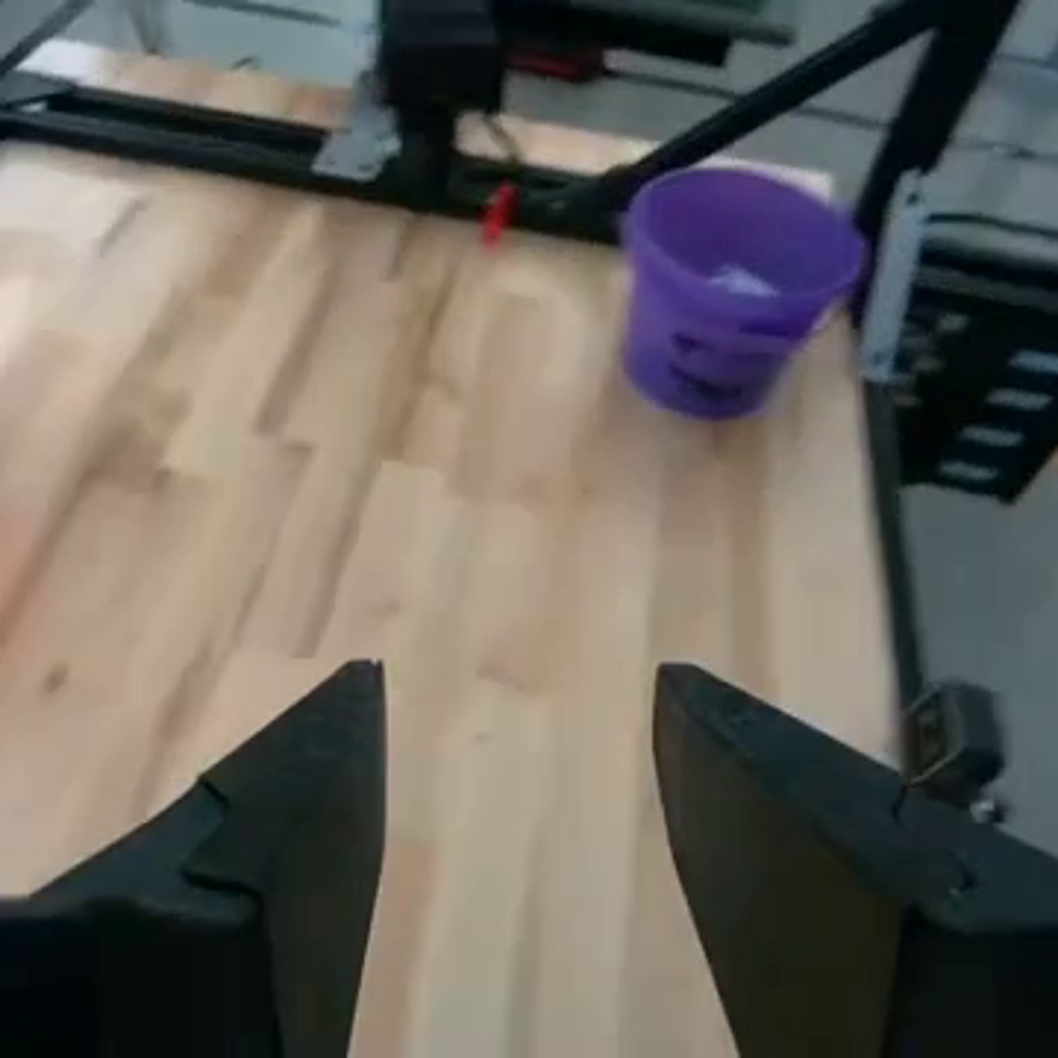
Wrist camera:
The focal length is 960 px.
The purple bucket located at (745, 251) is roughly 12.9 cm across.
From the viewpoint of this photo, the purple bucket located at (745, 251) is 67.6 cm away.
